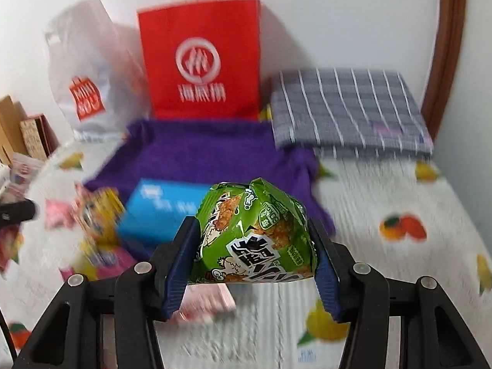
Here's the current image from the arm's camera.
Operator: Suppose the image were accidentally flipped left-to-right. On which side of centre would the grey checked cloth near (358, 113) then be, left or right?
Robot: left
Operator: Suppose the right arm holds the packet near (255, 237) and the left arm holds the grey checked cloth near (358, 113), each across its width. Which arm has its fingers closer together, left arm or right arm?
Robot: right arm
